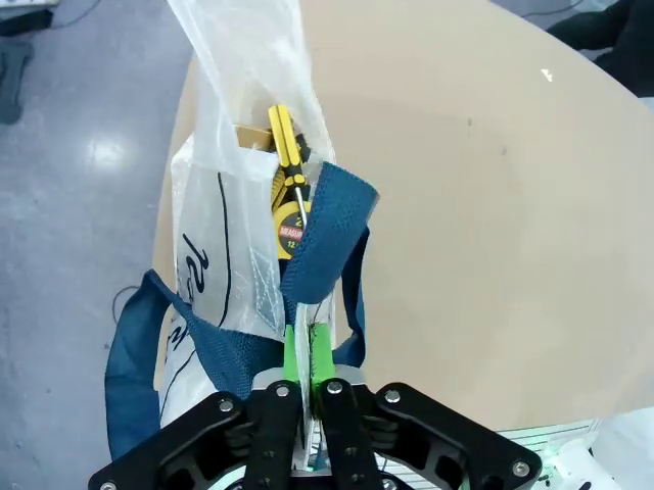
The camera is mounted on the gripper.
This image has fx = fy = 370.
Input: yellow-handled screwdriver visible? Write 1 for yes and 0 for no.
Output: 1
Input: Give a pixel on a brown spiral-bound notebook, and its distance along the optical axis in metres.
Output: I don't see the brown spiral-bound notebook anywhere in the frame.
